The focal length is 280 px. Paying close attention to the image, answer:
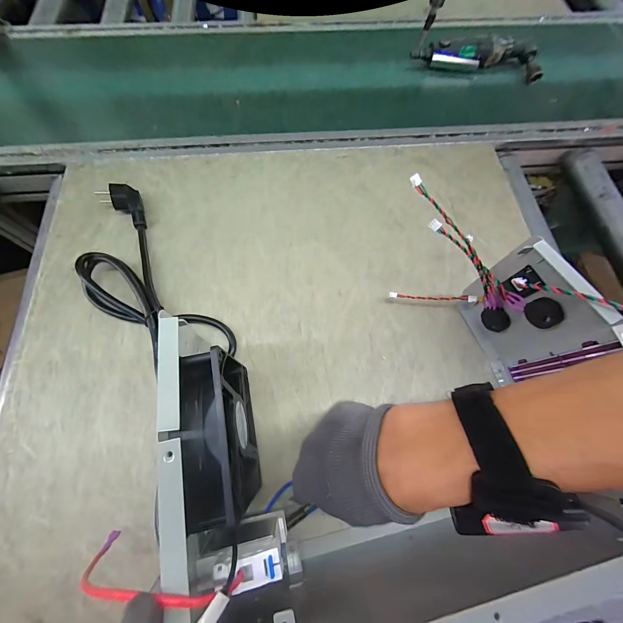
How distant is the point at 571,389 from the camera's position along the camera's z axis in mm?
138

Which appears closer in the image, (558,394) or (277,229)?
(558,394)

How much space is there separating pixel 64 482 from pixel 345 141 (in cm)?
60.3

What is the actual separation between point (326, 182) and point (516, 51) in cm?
47.8

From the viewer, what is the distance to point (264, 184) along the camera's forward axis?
0.44 m

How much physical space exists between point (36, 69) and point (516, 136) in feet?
3.08

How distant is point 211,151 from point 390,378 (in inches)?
17.70

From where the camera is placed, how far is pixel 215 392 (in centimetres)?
20.4

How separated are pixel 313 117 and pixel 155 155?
0.28 meters

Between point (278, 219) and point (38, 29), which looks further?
point (38, 29)

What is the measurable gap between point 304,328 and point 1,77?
0.80 meters

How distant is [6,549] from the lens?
28.2 centimetres

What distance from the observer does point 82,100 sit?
0.55 metres

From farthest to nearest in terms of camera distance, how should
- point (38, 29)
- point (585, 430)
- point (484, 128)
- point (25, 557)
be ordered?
point (38, 29), point (484, 128), point (25, 557), point (585, 430)

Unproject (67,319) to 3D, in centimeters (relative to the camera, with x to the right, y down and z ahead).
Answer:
(-31.6, 1.1, 36.6)

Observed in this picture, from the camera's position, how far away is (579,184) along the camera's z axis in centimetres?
50.5

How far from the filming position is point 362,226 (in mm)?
418

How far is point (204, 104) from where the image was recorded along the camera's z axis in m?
0.51

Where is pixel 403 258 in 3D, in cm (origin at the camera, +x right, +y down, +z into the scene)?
(12.9, -7.5, 39.8)

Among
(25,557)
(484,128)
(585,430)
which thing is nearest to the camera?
(585,430)

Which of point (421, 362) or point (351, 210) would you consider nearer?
point (421, 362)

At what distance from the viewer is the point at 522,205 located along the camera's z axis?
465 mm

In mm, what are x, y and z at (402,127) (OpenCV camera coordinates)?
(161, -326, 500)
